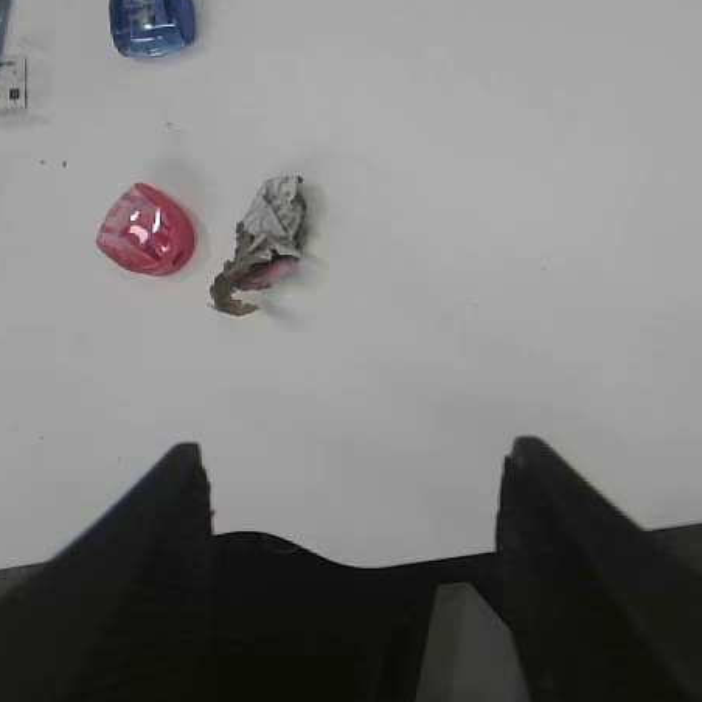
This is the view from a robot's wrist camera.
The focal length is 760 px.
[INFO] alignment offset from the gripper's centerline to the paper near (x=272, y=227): left 3 cm, down 4 cm
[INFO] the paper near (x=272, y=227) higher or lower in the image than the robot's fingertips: higher
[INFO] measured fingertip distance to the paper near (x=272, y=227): 23 cm
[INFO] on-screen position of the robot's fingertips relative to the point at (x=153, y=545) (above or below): above
